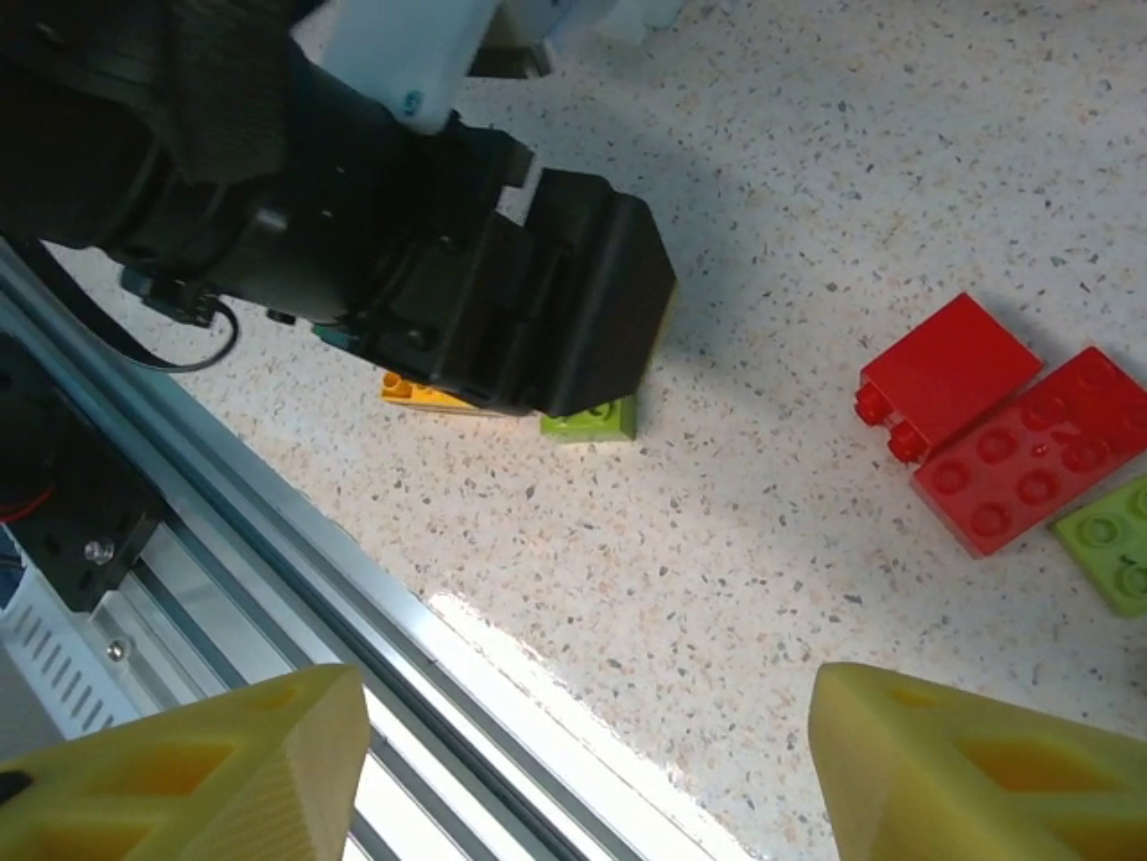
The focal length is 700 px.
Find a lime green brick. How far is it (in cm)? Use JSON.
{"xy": [612, 422], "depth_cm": 25.4}
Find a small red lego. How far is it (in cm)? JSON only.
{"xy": [1072, 429], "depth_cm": 20.1}
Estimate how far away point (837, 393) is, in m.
0.246
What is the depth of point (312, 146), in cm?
14.1
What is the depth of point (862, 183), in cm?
25.9
